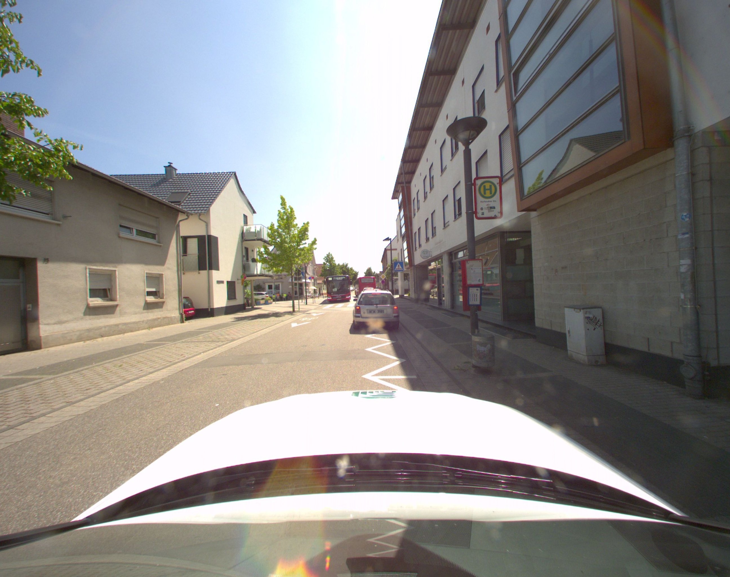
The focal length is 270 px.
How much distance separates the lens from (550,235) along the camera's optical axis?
5.97 metres

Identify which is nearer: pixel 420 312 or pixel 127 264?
pixel 127 264

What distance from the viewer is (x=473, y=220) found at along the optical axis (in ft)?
15.7

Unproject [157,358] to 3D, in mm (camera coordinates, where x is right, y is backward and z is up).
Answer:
(-5410, -6939, -1795)

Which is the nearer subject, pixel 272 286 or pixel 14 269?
pixel 14 269

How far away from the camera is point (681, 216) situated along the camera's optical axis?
3379 mm

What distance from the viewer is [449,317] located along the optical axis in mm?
11935

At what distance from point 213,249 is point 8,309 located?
1079cm

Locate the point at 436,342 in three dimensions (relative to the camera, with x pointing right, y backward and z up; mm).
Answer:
(1778, -7347, -1468)

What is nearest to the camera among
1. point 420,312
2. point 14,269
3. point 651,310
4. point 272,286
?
point 651,310

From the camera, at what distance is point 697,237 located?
11.0 ft

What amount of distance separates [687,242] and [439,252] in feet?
39.2

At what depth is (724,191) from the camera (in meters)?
3.34

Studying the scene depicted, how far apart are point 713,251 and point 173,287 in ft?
59.7

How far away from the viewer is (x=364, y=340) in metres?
7.90

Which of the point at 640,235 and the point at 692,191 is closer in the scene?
the point at 692,191

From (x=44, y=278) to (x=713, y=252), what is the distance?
50.0 ft

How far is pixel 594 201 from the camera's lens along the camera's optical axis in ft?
15.8

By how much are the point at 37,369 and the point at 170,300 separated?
835cm

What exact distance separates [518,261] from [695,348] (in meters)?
6.84

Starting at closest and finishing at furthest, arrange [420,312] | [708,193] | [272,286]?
[708,193] → [420,312] → [272,286]

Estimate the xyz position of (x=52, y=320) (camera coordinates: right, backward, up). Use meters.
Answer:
(-10.05, -8.64, -1.05)

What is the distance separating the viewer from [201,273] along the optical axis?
705 inches
